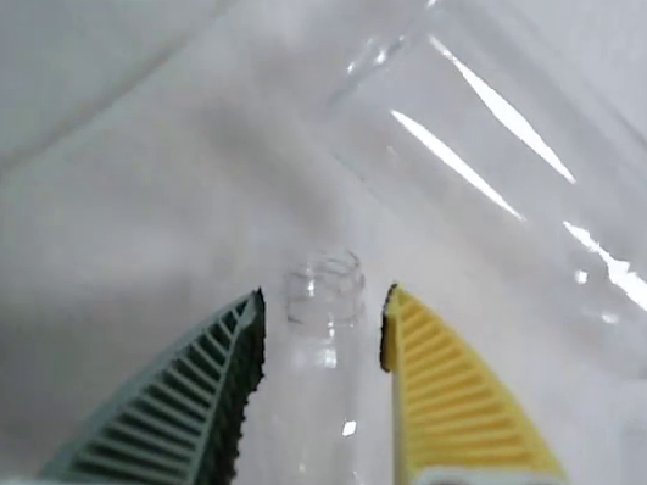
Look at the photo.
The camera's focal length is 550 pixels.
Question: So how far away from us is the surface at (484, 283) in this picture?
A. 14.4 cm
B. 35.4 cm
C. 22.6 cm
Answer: A

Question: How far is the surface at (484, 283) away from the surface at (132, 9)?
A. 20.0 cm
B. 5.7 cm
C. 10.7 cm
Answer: C

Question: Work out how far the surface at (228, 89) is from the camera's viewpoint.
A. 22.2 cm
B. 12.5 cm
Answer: B

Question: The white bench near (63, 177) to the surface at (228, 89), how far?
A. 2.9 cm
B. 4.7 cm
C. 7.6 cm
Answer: B

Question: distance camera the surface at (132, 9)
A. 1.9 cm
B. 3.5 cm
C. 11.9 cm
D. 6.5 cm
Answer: C

